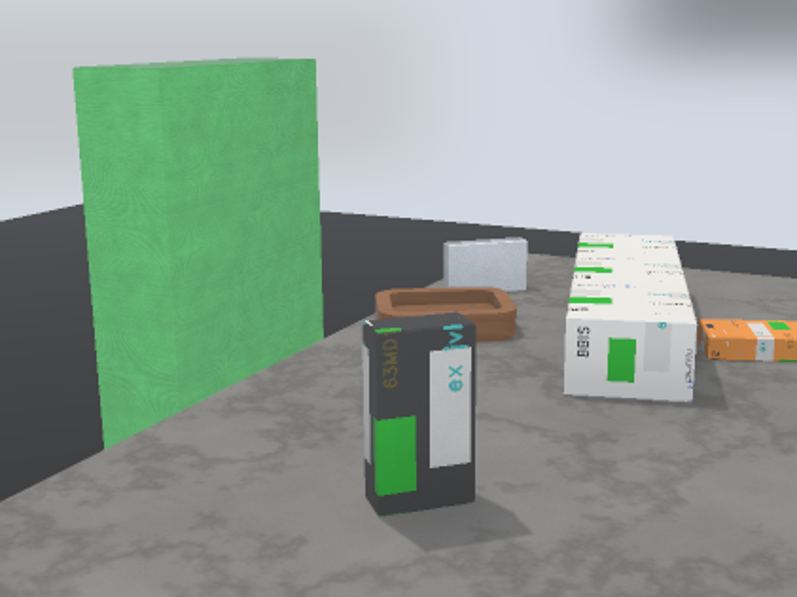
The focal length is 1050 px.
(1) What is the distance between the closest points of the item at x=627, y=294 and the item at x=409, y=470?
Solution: ~118 mm
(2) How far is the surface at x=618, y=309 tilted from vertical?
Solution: ~89 degrees
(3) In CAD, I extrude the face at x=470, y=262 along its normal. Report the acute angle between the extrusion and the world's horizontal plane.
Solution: ~0 degrees
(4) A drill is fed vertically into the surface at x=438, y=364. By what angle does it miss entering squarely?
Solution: ~90 degrees
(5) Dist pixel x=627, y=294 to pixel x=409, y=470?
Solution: ~206 mm
